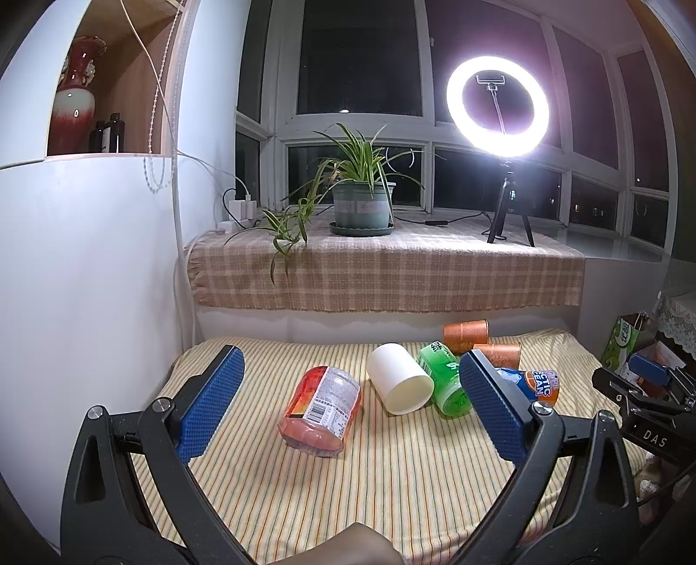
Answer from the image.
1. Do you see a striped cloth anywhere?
Yes
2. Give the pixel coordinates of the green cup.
<445, 377>
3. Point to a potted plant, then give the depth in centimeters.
<360, 204>, 55.1 cm
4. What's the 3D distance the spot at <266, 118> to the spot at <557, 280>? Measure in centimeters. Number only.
122.7
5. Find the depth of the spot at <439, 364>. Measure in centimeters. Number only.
36.4
